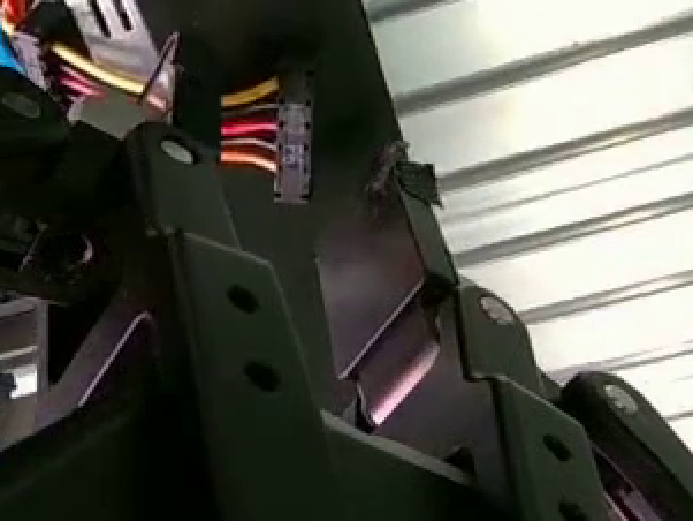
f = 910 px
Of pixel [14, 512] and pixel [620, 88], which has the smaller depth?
pixel [14, 512]
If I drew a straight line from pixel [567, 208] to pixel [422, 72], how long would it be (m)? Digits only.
0.092
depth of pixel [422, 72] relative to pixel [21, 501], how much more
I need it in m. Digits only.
0.293
